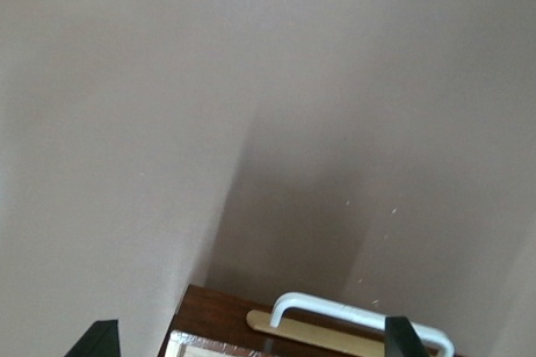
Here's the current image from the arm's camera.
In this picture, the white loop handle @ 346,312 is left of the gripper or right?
Should be right.

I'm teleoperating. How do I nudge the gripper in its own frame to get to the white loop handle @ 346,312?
It's 6.7 cm to the right, 9.6 cm down and 21.6 cm forward in the gripper's frame.

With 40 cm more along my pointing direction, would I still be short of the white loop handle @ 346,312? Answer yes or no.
no

